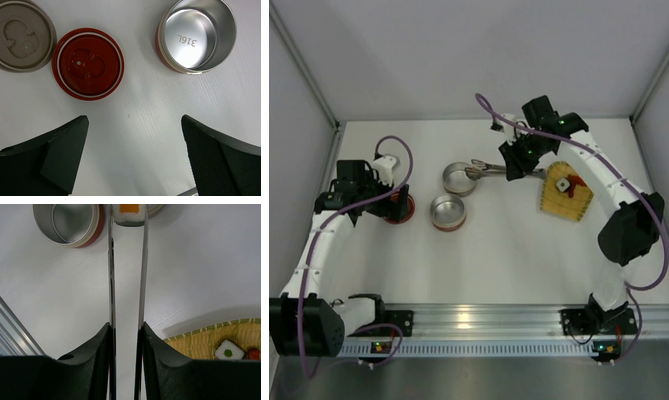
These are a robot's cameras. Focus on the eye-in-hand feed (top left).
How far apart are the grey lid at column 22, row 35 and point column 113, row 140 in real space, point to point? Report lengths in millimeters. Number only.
235
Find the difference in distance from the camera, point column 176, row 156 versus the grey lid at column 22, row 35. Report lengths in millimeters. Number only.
49
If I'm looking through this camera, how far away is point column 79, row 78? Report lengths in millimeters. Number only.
280
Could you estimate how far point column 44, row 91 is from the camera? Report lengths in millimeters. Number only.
283
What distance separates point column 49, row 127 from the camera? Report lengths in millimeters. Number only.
293
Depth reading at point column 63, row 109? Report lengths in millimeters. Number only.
290
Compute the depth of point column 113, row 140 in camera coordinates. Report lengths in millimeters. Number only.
303
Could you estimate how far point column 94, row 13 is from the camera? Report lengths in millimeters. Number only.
269
